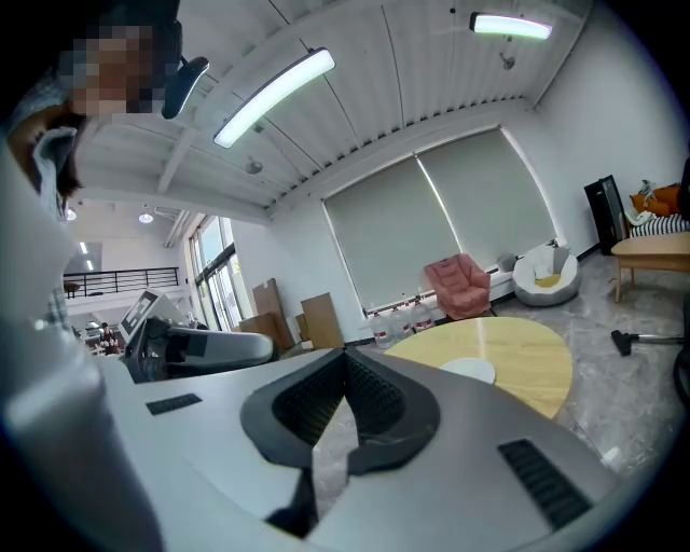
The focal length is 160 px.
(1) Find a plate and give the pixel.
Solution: (470, 370)
